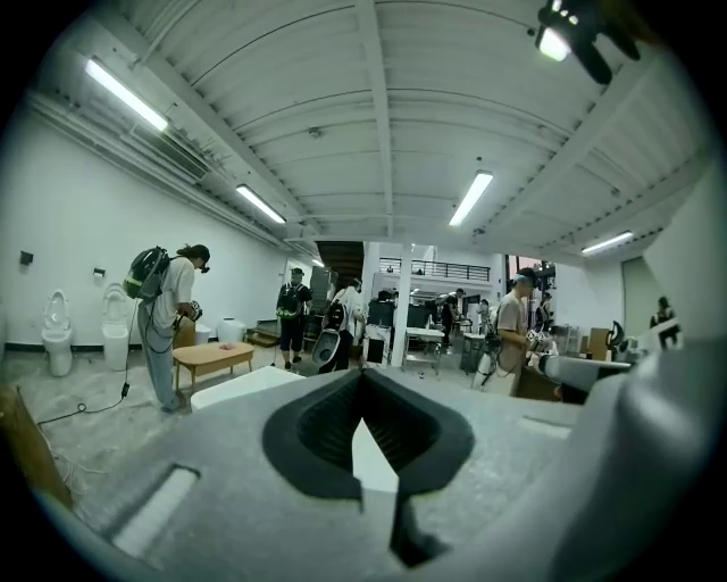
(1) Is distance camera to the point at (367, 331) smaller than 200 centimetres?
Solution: no
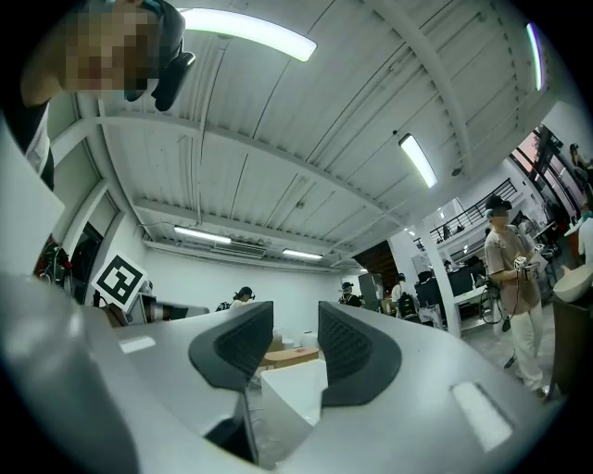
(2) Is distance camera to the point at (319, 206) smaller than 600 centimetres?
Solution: yes
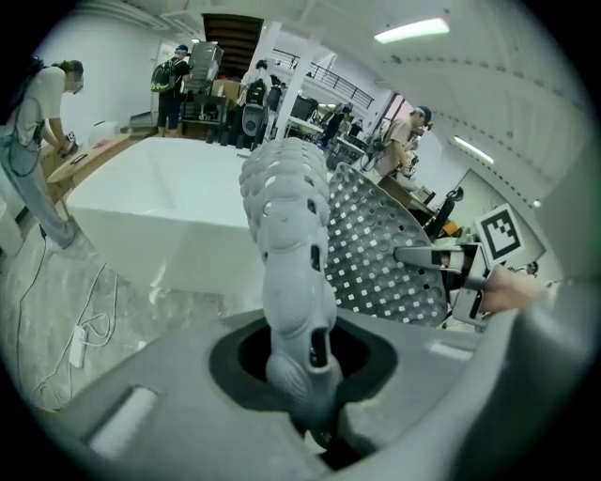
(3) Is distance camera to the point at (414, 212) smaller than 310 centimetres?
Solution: yes
